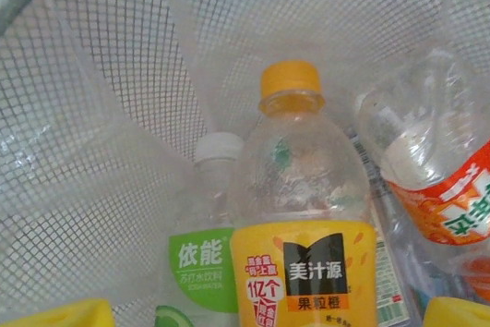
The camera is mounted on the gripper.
Hey, is the orange cap located at [285, 75] more than 5 centimeters away from the gripper's fingertips if you measure in a straight line?
yes
gripper right or left of the white cap located at [220, 144]?
right
If the robot's other arm moved the orange-red label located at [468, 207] into line with this gripper, toward which side of the image would it move it?
left
can you tell me if the white cap located at [220, 144] is down or up from the orange-red label in the picture?
up
